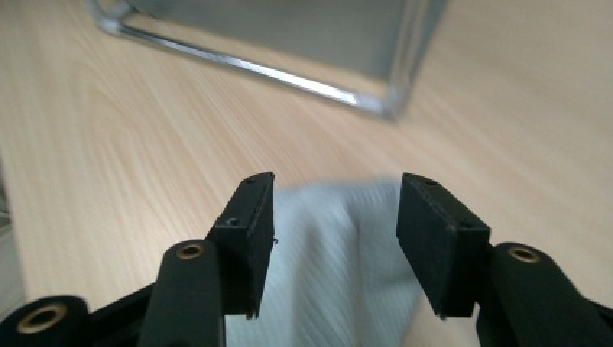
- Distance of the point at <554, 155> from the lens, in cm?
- The depth is 18.1 centimetres.
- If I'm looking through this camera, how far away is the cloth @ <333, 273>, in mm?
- Roughly 149 millimetres.
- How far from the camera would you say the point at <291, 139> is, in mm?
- Roughly 201 millimetres from the viewpoint.
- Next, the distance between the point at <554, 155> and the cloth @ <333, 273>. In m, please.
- The distance is about 0.147 metres.
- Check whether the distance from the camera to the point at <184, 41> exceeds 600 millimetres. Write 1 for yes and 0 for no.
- 0
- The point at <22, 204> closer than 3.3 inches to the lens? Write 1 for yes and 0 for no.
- 0
